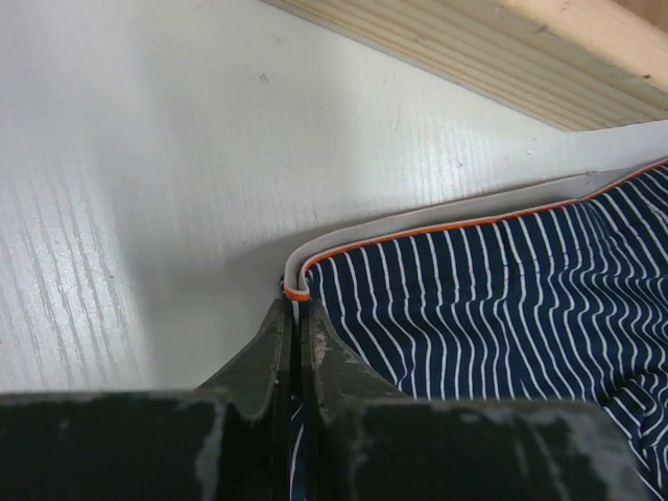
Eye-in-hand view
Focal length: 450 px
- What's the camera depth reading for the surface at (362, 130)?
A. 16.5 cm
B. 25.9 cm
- A.
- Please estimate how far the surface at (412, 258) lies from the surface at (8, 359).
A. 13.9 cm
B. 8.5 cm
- A.
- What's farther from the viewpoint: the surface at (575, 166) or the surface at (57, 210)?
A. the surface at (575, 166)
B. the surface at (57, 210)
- A.
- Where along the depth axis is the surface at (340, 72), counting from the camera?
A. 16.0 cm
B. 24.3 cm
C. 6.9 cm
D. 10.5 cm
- A.
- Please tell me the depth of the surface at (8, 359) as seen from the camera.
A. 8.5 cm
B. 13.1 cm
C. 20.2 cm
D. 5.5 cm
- B.
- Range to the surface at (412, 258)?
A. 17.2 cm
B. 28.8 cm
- A.
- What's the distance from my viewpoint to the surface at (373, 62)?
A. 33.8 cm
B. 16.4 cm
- B.
